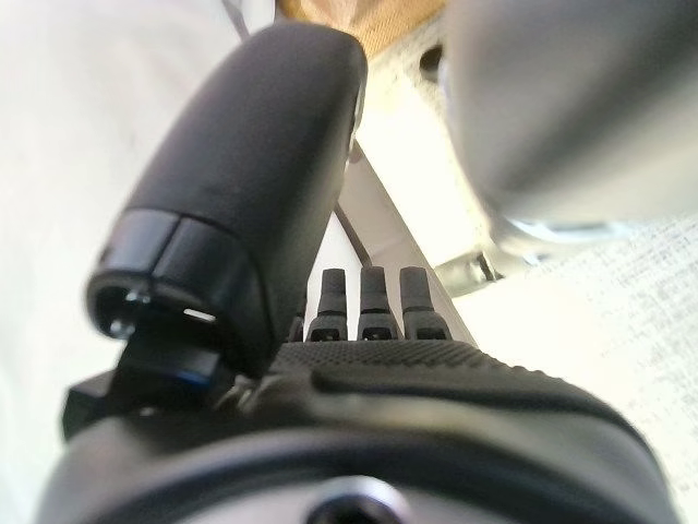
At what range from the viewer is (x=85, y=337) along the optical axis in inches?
12.14

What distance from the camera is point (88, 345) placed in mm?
307
